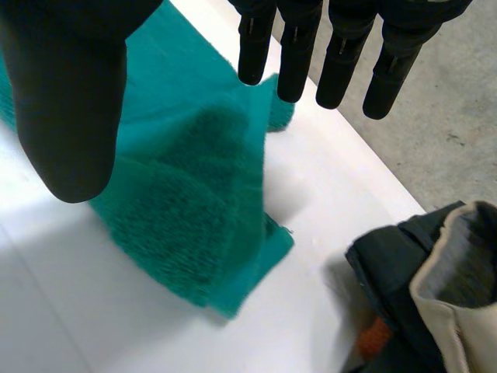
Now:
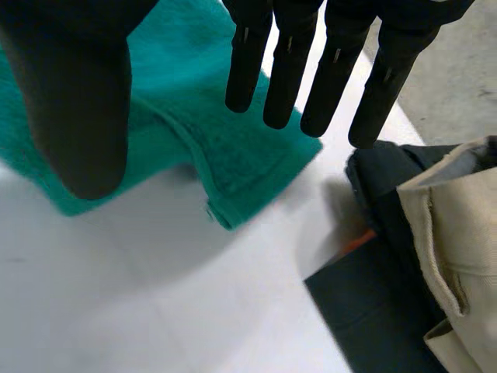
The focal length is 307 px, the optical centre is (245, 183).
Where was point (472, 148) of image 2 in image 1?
[463, 214]
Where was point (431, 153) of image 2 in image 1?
[425, 224]
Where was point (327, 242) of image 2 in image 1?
[339, 339]
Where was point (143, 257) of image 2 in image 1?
out of view
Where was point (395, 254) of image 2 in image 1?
[417, 357]
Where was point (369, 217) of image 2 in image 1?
[381, 313]
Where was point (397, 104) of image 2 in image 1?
[372, 151]
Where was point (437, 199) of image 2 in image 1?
[466, 327]
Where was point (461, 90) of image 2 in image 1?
[430, 135]
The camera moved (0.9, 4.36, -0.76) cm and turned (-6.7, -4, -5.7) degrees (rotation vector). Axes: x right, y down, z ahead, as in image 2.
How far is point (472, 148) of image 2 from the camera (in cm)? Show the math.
Match in image 1: (463, 214)
Lens distortion: small
With the camera's turn undone = (463, 214) rotated by (6.7, 4, 5.7) degrees = (492, 202)
Parallax in y = 202 - 148 = 54 px
Pixels from centre = 202 - 183 = 19 px
Depth = (focal length × move down - pixels from centre × move ahead) / parallax = (307 × 4.36 - 19 × (-0.76)) / 54 = (1338.52 - (-14.44)) / 54 = 1352.96 / 54 = 25.1 cm
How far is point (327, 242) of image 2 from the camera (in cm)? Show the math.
Match in image 1: (339, 339)
Lens distortion: small
With the camera's turn undone = (339, 339) rotated by (6.7, 4, 5.7) degrees = (343, 308)
Parallax in y = 308 - 242 = 66 px
Pixels from centre = 308 - 183 = 125 px
Depth = (focal length × move down - pixels from centre × move ahead) / parallax = (307 × 4.36 - 125 × (-0.76)) / 66 = (1338.52 - (-95)) / 66 = 1433.52 / 66 = 21.7 cm
